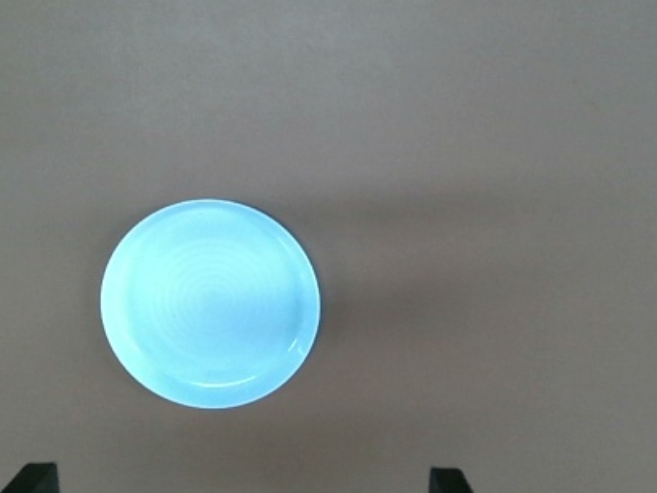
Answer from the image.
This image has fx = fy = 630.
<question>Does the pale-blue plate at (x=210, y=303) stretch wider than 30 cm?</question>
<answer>no</answer>
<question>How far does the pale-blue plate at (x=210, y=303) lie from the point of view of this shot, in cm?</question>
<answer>54.1 cm</answer>
